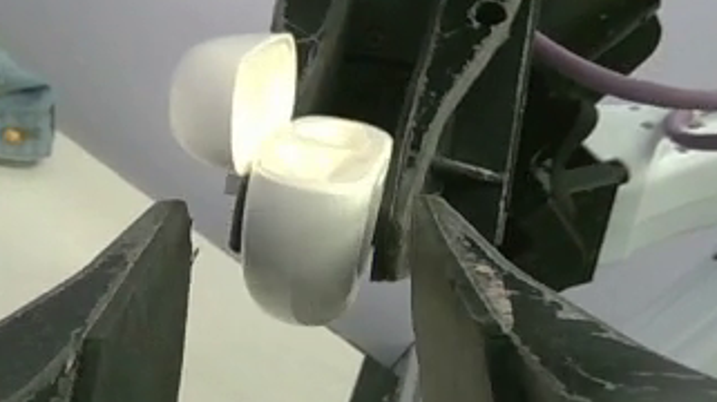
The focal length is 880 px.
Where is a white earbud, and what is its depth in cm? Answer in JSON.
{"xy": [320, 170], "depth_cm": 13.8}
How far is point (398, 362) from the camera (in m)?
0.850
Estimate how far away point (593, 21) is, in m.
0.310
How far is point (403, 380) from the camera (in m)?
0.794
